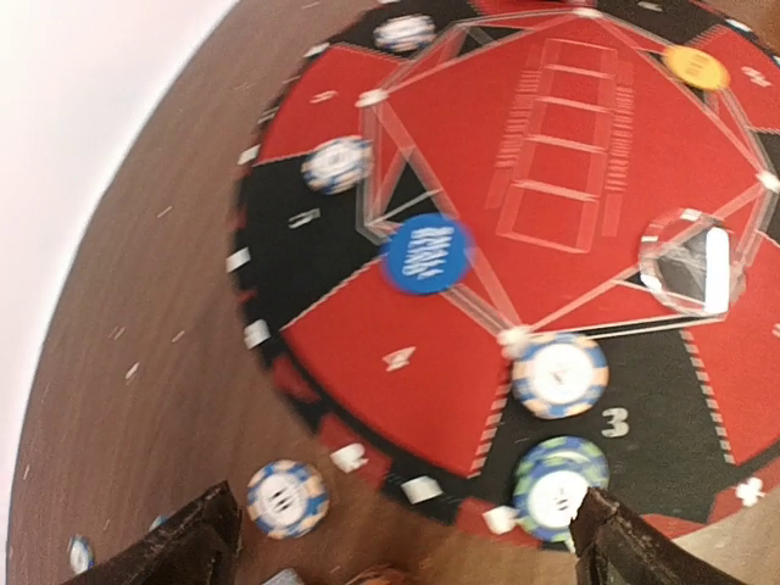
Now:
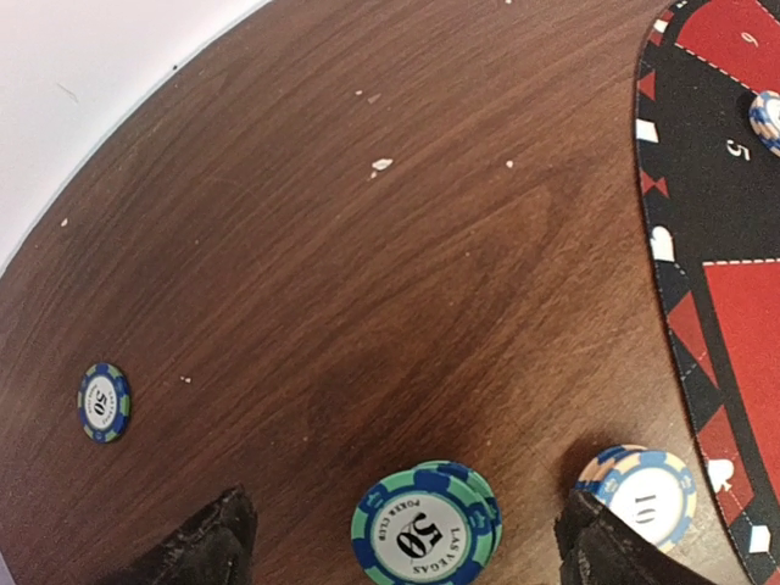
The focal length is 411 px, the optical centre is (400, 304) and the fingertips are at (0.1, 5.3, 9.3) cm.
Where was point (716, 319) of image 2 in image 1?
[306, 358]
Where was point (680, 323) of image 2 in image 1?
[282, 375]
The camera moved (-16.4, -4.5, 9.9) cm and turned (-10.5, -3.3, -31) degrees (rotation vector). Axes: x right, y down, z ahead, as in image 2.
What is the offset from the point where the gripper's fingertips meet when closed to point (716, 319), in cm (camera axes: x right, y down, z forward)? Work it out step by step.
Same point in image 1: (306, 358)
Lens distortion: too large to triangulate
Depth: about 13.1 cm
Right of the camera: about 12.6 cm
Down from the camera: about 0.6 cm
From the fingertips = (right, down, depth) - fingertips = (12.6, 0.6, 13.1) - (0.1, 5.3, 9.3) = (12.5, -4.7, 3.8) cm
Is that point where the fingertips would close? no
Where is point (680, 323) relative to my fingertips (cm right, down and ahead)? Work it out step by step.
Same point in image 1: (282, 375)
Lens distortion: too large to triangulate
Depth: about 13.4 cm
Right of the camera: about 10.9 cm
Down from the camera: about 0.7 cm
From the fingertips = (right, down, depth) - fingertips = (10.9, 0.7, 13.4) - (0.1, 5.3, 9.3) = (10.8, -4.6, 4.1) cm
Is that point where the fingertips would close? no
